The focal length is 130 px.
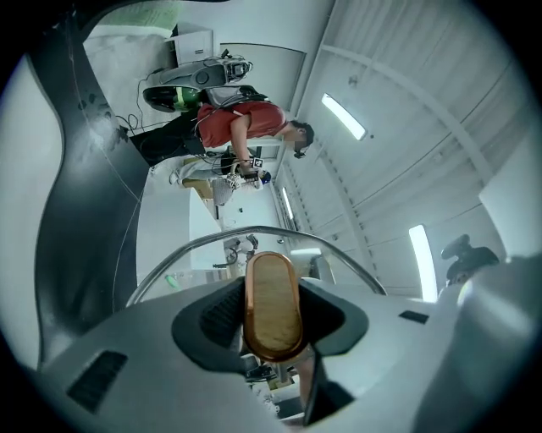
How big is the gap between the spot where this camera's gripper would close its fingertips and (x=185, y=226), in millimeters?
1053

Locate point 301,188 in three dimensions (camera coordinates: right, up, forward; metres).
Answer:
(0.951, 0.778, 3.764)

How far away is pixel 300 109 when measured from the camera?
8.736ft

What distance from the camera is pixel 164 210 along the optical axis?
0.927 m

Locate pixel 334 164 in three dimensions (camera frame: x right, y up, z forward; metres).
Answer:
(1.298, 0.996, 2.319)

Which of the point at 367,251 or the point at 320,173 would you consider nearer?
the point at 367,251

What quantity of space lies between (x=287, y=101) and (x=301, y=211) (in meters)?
3.141

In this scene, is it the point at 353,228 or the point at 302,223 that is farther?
the point at 302,223

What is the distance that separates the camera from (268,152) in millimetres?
4245

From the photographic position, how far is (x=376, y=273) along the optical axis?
5.392ft

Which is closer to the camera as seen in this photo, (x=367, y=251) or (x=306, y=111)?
(x=367, y=251)

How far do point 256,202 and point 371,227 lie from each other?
396.1 cm

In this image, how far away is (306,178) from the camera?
11.202 ft

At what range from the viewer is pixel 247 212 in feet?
15.613

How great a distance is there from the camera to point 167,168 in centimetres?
147.2

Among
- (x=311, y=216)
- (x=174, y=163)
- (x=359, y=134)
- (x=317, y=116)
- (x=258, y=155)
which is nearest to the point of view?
(x=359, y=134)

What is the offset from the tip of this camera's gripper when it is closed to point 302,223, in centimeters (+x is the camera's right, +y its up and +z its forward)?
(93.9, -24.1, 356.2)

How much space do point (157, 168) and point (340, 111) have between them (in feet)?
8.585

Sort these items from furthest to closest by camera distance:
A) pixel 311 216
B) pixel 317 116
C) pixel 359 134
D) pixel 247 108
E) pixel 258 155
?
pixel 258 155 → pixel 311 216 → pixel 317 116 → pixel 359 134 → pixel 247 108

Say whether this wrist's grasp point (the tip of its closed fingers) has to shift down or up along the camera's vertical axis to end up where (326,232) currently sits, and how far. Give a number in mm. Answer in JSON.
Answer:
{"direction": "down", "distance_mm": 396}

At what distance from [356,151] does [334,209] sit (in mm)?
1237

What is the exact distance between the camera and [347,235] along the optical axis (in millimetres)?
2264

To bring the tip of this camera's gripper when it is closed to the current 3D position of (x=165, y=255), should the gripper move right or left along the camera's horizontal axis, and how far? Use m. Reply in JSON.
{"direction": "left", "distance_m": 0.813}

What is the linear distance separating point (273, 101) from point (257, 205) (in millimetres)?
3488

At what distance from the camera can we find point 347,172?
205.1cm

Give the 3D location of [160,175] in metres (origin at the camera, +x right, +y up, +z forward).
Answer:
(-1.421, 0.495, 1.309)

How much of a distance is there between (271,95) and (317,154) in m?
1.897
